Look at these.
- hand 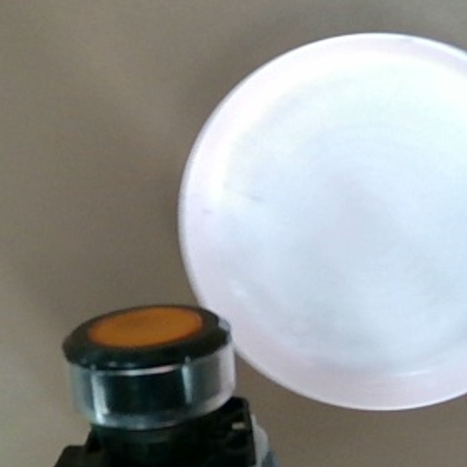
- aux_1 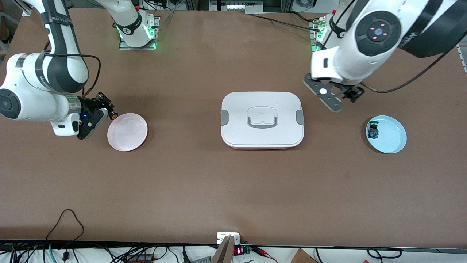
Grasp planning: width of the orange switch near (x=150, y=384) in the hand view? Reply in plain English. I'd estimate 3.4 centimeters.
